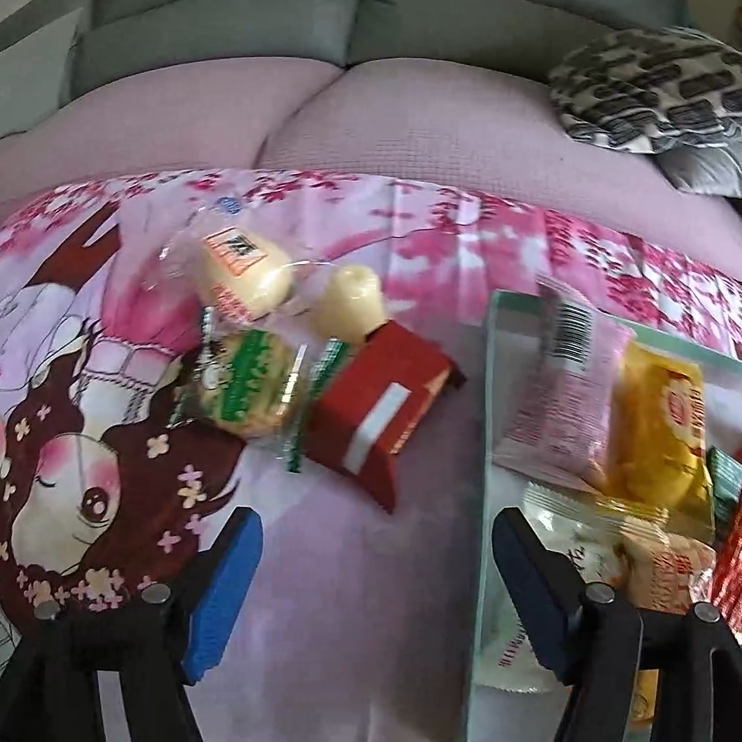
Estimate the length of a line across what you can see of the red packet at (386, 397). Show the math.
Real size ~ 7.5 cm
Edges: (342, 473), (421, 338)
Apparent size = sqrt((421 - 342)**2 + (473 - 338)**2) = 156 px
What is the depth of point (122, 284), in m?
0.221
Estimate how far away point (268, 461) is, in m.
0.182
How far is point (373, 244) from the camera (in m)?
0.254
